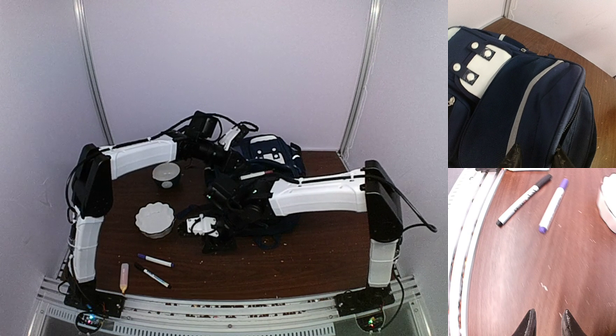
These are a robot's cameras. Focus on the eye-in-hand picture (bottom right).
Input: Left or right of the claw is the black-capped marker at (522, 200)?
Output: Left, no doubt.
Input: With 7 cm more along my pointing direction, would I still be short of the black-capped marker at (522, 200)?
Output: Yep
